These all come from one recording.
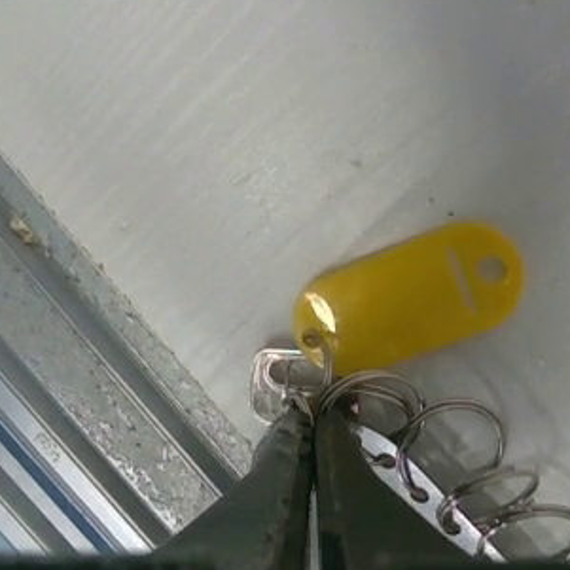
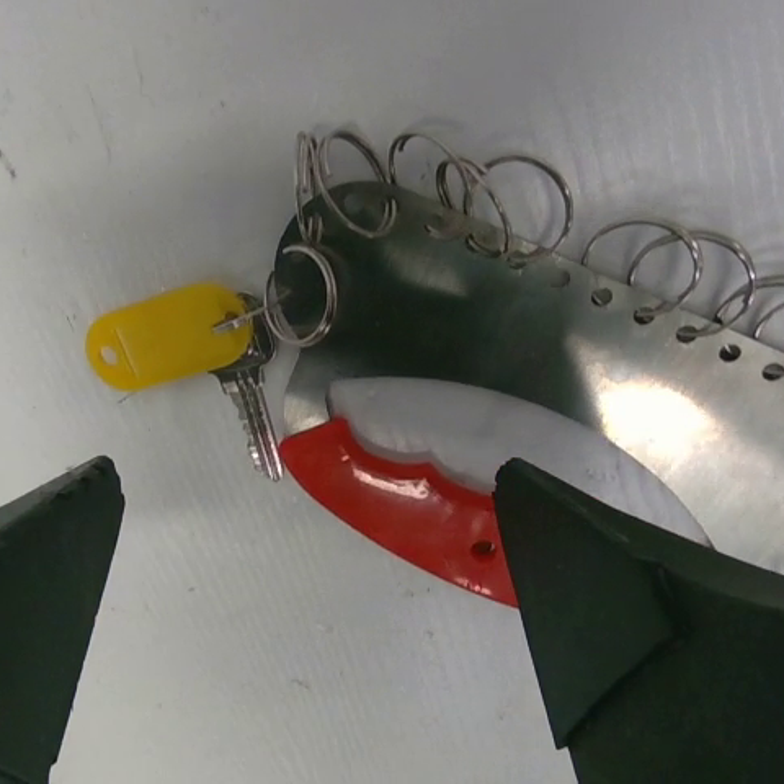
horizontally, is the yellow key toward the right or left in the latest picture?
left
